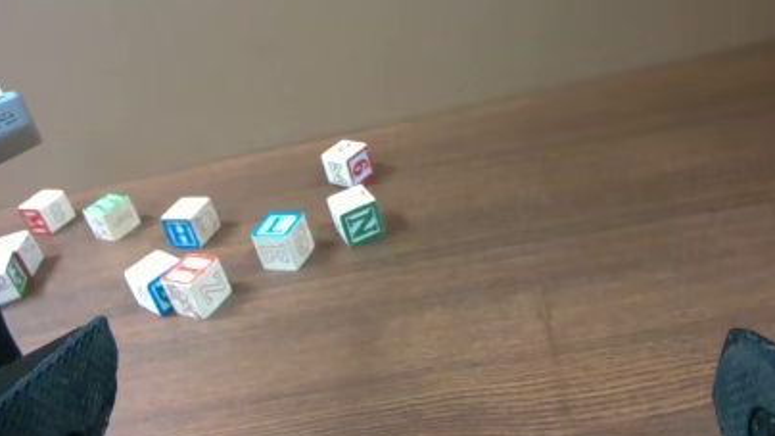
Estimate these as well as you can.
What lateral direction should the gripper take to retreat from the airplane cube at pixel (282, 242)? Right.
Given the location of the pale wooden cube at pixel (194, 281), what camera-frame translation (left/right, up/down, forward/back) would bring the airplane cube at pixel (282, 242) to it? Left 0.053 metres, then down 0.021 metres, then back 0.027 metres.
